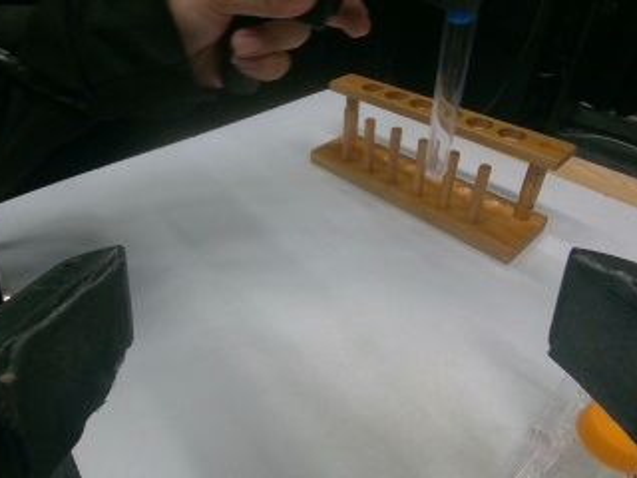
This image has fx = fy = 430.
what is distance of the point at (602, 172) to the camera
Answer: 0.523 metres.
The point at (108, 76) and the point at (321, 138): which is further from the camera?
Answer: The point at (321, 138).
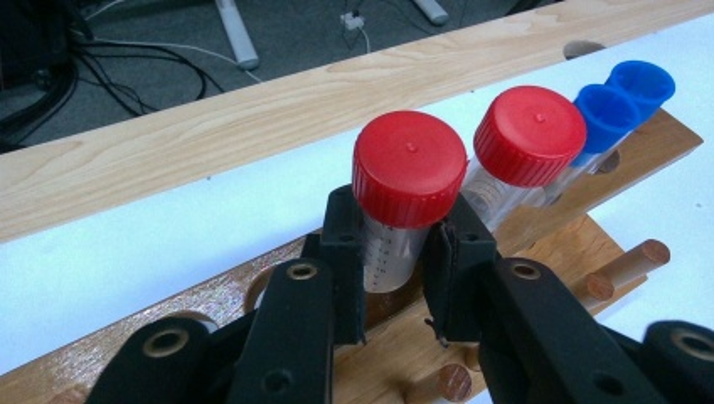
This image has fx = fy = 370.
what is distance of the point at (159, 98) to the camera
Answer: 1.164 metres.
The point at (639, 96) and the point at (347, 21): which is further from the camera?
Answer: The point at (347, 21).
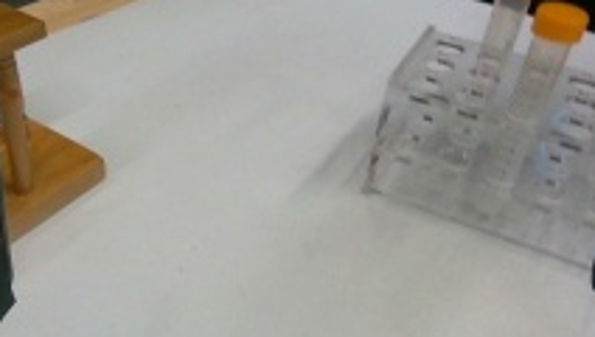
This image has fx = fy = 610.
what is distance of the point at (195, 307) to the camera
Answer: 0.272 metres.
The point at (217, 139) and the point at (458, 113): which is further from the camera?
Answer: The point at (217, 139).
